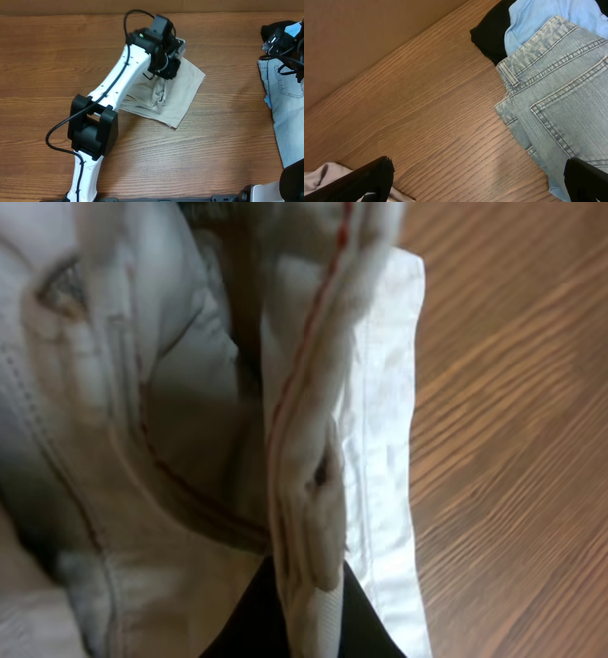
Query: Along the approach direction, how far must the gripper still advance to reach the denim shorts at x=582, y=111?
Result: 153mm
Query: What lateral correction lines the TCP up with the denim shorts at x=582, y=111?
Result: right 143mm
